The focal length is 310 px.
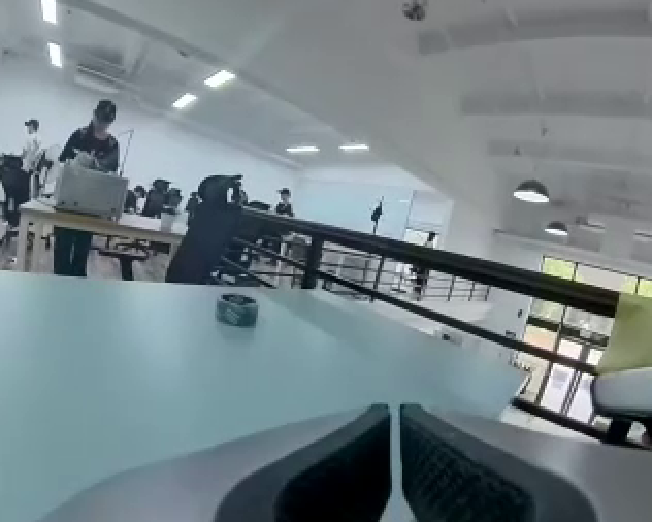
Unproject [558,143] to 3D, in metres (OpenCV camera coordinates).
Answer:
(3.731, -1.976, 4.029)

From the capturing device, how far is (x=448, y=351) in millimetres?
767

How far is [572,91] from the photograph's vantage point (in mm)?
3013

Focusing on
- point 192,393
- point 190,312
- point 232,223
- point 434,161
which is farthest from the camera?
point 434,161

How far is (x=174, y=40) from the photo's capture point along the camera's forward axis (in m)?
2.056

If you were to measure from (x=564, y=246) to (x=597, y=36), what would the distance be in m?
4.275

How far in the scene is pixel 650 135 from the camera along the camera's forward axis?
2692 mm

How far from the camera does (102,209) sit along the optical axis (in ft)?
5.793

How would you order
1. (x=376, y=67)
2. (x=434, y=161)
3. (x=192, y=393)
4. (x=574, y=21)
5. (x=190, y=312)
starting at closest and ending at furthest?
(x=192, y=393)
(x=190, y=312)
(x=574, y=21)
(x=376, y=67)
(x=434, y=161)

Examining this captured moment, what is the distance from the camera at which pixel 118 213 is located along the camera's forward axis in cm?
185.1

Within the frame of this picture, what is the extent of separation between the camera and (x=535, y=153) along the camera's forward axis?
437.3 cm

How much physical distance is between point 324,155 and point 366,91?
2.535 m

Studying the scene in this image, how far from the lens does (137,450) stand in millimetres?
259

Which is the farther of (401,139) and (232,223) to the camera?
(401,139)

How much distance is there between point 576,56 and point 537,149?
2.073 metres

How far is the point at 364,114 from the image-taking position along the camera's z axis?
3.401 meters

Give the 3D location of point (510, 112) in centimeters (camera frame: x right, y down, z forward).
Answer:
(263.2, -222.2, 378.1)

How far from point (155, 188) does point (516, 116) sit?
213.83 inches

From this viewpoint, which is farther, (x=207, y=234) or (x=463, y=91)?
(x=463, y=91)

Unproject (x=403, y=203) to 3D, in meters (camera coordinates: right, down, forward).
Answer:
(1.310, -1.003, 5.178)

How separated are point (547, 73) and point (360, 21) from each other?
7.967 ft

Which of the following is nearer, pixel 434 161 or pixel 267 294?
pixel 267 294

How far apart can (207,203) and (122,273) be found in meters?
0.564
